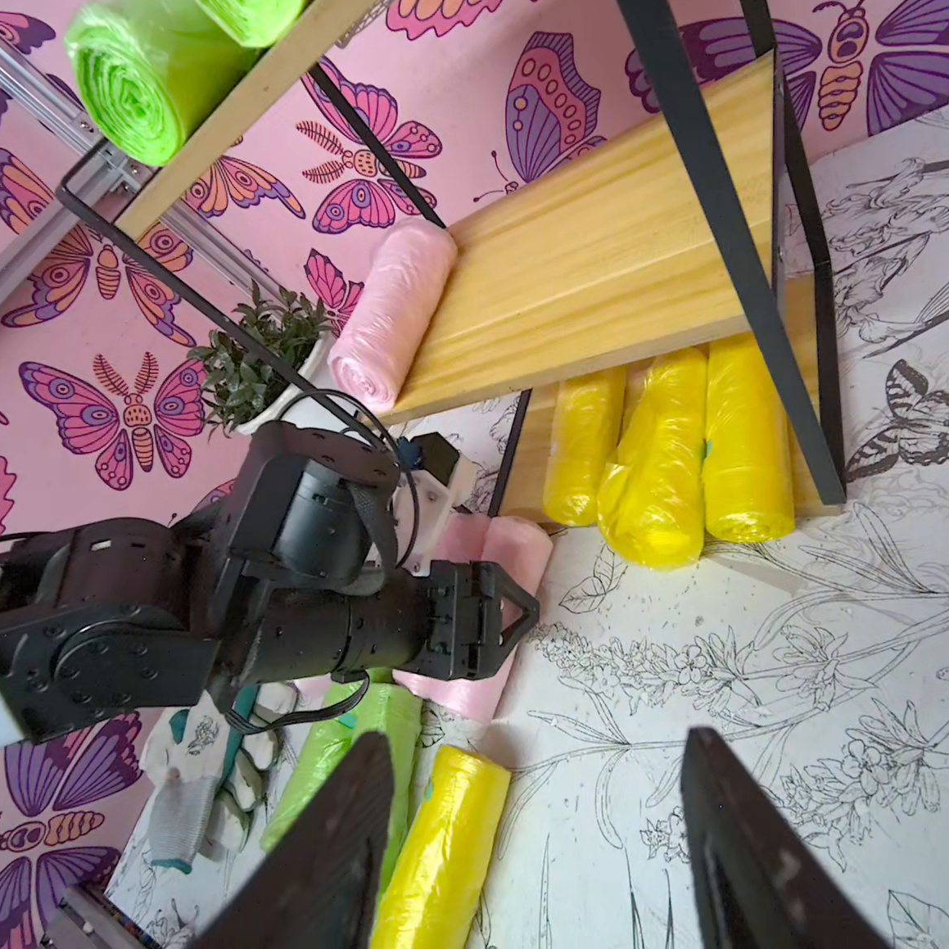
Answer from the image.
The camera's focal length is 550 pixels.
<question>Hey, quick one: is the green roll at x=157, y=63 or the pink roll at x=403, y=288 farther from the gripper's fingertips?</question>
<answer>pink roll</answer>
<question>With the green roll at x=157, y=63 as the destination, does the yellow roll at x=441, y=872 travel closer to the camera or farther from the camera?</question>
<answer>closer</answer>
<question>Someone wants to drag the green roll at x=157, y=63 to the yellow roll at x=441, y=872. Do they drag it right or left in the picture?</question>
<answer>right</answer>
<question>The pink roll at x=403, y=288 remains still. In the picture, must the yellow roll at x=441, y=872 travel down or up to get to it?</question>
<answer>up</answer>
